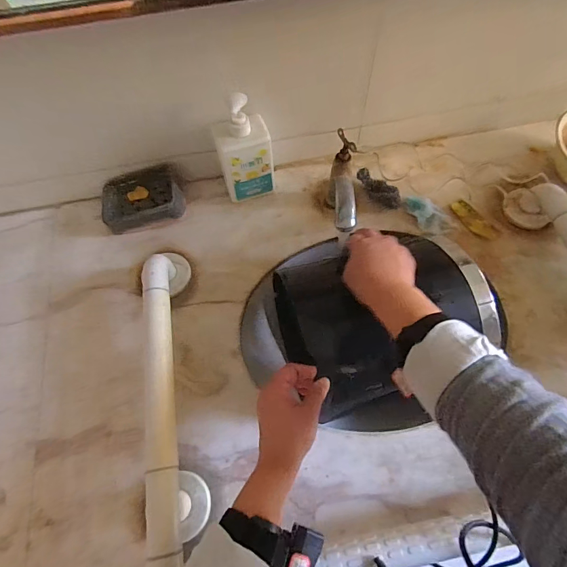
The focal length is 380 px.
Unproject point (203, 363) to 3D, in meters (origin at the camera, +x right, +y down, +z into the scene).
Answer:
(-0.111, 0.111, 0.524)

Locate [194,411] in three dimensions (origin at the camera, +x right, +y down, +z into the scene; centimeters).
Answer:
(-11.7, 16.7, 49.2)

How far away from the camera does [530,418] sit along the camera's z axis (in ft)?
0.844

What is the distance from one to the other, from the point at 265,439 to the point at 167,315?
211 mm

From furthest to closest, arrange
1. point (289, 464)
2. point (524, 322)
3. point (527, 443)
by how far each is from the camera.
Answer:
1. point (524, 322)
2. point (289, 464)
3. point (527, 443)

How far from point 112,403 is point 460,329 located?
44.6cm

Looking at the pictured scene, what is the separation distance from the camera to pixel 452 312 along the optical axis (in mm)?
464

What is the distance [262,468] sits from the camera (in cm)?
37.3

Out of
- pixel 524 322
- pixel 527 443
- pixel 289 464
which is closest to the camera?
pixel 527 443

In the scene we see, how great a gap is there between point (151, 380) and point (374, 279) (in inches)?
11.33

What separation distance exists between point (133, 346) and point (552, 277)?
63.6 centimetres

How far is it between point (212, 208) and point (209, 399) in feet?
1.039

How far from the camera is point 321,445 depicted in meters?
0.484

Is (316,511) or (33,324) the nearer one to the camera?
(316,511)

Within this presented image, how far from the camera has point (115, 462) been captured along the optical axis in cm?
47.9

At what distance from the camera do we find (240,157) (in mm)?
562

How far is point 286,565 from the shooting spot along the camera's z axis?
0.340 meters

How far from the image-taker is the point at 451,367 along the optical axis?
1.044 feet

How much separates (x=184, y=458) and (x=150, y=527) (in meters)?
0.087

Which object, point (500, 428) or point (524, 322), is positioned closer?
point (500, 428)

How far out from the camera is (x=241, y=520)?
32.8cm

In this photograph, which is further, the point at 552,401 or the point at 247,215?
the point at 247,215

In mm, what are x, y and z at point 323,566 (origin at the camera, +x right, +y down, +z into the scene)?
(39, 276, 368)
